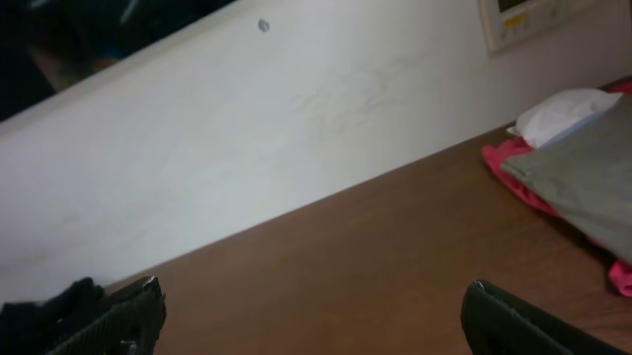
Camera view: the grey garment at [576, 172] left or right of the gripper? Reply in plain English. The side of the gripper that the grey garment at [576, 172] is on is the right.
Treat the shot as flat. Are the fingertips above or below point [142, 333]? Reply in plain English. In the shot, the fingertips are above point [142, 333].
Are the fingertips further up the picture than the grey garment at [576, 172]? No.
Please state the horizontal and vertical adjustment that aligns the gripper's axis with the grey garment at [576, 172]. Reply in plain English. In gripper coordinates, pointing the fingers straight at the grey garment at [576, 172] calls for a shift of 29.2cm to the right and 7.1cm down.
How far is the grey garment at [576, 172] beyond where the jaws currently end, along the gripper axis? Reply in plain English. To be level with the grey garment at [576, 172], the gripper must still advance 25.4cm.
